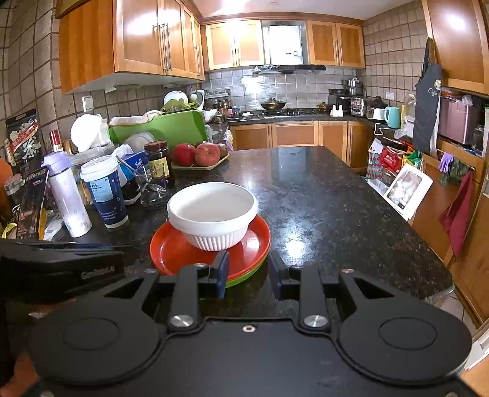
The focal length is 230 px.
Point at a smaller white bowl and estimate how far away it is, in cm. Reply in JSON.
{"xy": [213, 214], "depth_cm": 37.7}
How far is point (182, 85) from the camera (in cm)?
264.9
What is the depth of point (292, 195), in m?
0.523
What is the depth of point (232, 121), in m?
2.704
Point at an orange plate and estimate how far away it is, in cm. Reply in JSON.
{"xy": [170, 251], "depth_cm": 35.5}
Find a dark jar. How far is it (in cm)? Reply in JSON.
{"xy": [156, 151], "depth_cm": 57.1}
